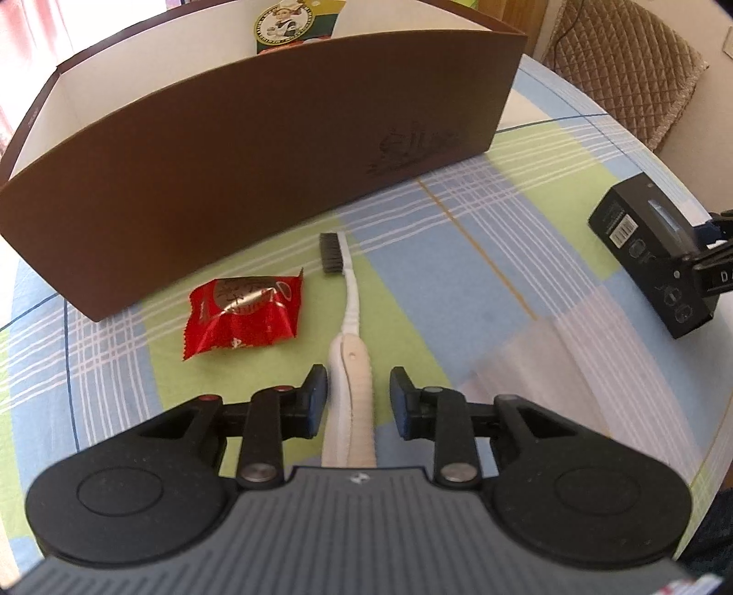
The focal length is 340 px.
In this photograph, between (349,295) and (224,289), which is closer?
(224,289)

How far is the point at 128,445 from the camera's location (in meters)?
0.058

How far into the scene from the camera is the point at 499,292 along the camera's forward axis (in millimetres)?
199

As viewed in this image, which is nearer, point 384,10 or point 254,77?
point 254,77

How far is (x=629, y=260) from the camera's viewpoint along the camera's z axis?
0.667ft

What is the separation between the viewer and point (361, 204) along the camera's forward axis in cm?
23.3

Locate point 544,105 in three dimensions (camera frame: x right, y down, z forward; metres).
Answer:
(0.229, -0.231, 0.333)

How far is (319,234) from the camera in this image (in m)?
0.218

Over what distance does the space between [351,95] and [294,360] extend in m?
0.142

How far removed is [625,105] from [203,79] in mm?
939

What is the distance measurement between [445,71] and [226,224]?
0.159m

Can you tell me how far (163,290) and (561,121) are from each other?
0.438 m

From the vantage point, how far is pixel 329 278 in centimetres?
20.1

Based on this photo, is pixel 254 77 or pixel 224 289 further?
pixel 224 289

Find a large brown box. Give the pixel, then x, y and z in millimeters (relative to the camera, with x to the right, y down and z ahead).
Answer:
(228, 182), at (-67, -56, 161)

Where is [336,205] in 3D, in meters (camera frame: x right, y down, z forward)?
(-0.016, -0.058, 0.227)

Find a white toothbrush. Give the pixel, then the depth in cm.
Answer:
[350,298], 18.9 cm

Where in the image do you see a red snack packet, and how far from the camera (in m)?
(242, 315), 0.160 m

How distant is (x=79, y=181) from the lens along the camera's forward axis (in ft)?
0.345

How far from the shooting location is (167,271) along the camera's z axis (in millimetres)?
183
